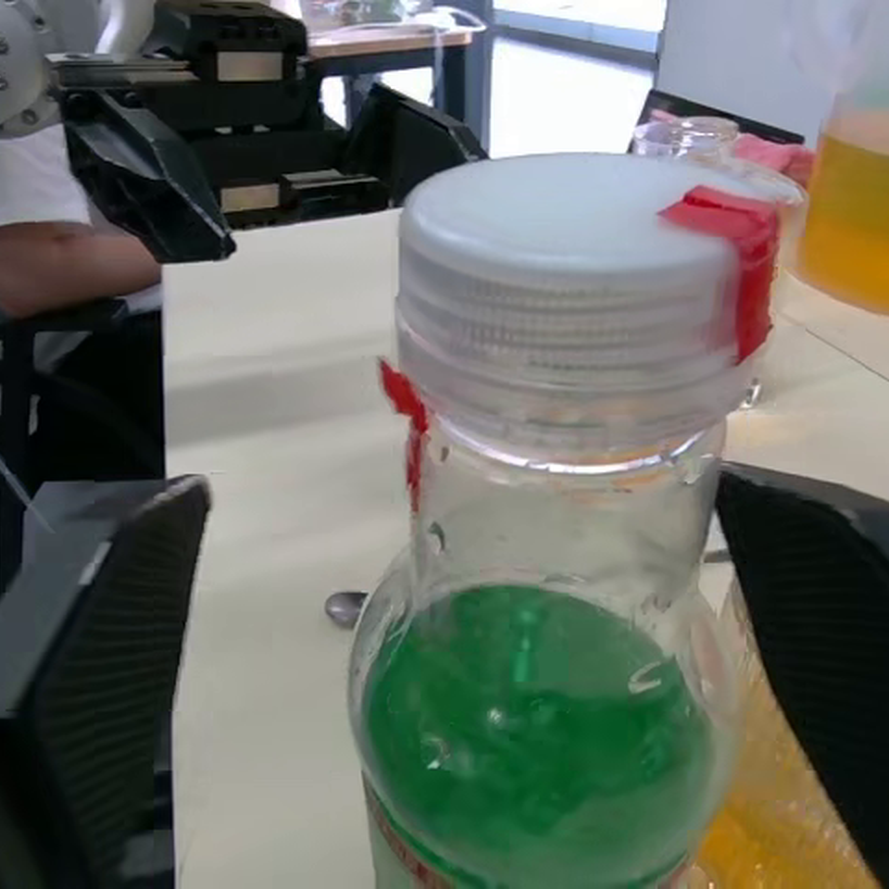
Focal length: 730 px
Prompt: Let's figure out how wide the cap is.
Response: 3.1cm.

Prompt: What's the distance between the cap at column 565, row 319 and the bottle at column 565, row 473?
Response: 1.9cm.

Prompt: How far does the cap lie from the point of view of this shot?
Response: 6.2cm.

